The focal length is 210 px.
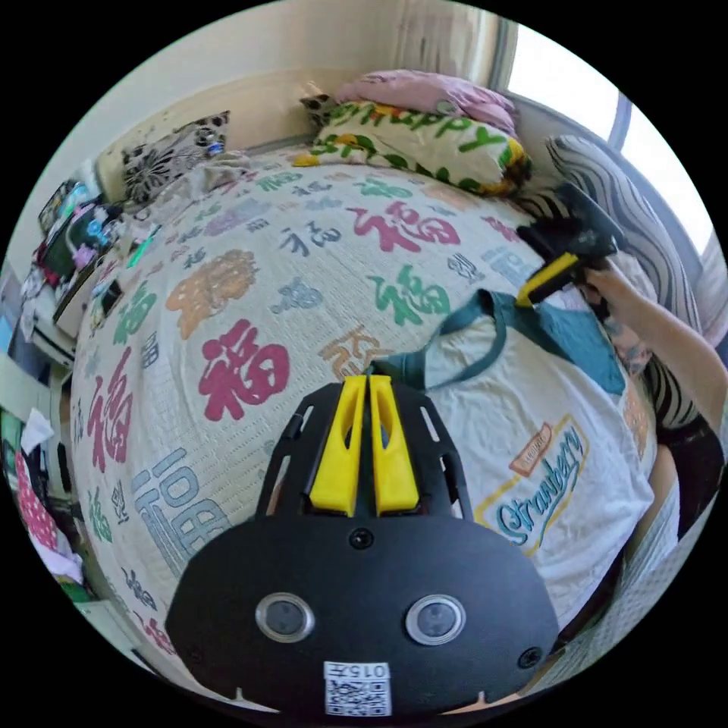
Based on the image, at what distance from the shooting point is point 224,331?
0.273 metres

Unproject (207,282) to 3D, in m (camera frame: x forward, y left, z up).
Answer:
(0.315, 0.305, 0.170)

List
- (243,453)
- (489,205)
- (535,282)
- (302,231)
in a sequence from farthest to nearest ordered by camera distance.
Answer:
(489,205) > (302,231) > (535,282) > (243,453)

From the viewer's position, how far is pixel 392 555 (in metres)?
0.041

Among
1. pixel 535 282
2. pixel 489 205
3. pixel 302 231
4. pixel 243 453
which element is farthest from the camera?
pixel 489 205

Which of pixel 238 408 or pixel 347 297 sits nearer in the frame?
pixel 238 408

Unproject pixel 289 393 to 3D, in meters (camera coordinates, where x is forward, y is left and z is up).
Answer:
(0.243, 0.093, -0.025)

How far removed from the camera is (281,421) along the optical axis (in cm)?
22.9

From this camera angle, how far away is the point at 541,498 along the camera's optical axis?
0.645 ft

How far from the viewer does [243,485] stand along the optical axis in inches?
7.72

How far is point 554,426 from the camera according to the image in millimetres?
238

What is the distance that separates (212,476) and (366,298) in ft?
1.030

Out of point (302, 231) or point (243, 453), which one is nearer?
point (243, 453)

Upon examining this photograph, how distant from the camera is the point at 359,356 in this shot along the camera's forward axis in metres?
0.264

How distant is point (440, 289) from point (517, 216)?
0.668m

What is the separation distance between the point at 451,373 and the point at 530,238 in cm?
56.6

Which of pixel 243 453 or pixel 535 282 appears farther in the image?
pixel 535 282

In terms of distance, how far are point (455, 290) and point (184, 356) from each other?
442mm

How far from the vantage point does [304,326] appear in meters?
0.280

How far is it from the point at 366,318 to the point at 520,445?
0.271m

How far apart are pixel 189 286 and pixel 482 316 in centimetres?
53.9

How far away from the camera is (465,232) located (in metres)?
0.408

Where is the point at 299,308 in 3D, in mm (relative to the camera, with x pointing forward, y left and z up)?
(292, 99, 92)
